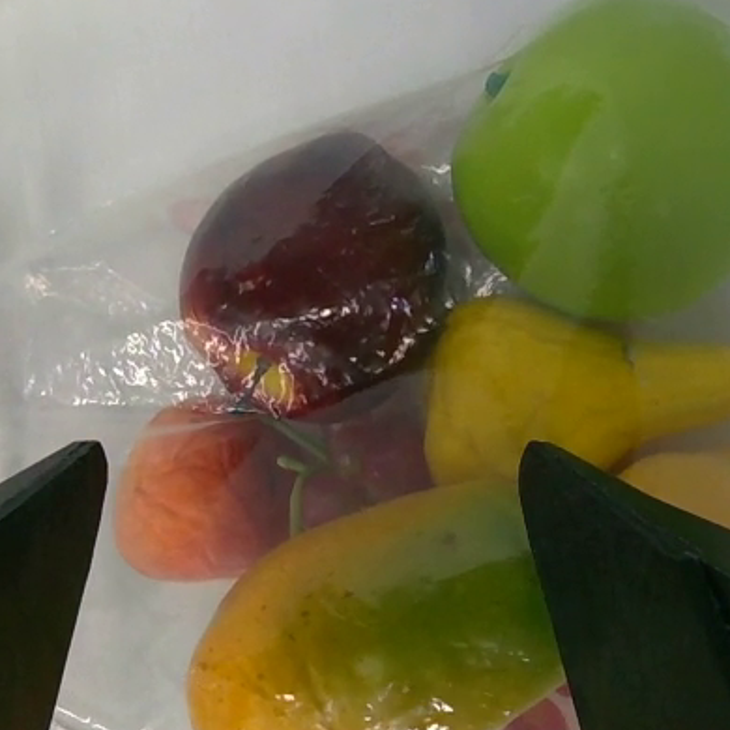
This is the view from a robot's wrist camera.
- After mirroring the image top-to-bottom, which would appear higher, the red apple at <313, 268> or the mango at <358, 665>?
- the mango
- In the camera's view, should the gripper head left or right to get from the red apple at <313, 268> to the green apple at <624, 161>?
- right
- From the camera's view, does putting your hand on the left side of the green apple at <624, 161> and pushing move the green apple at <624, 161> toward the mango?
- no
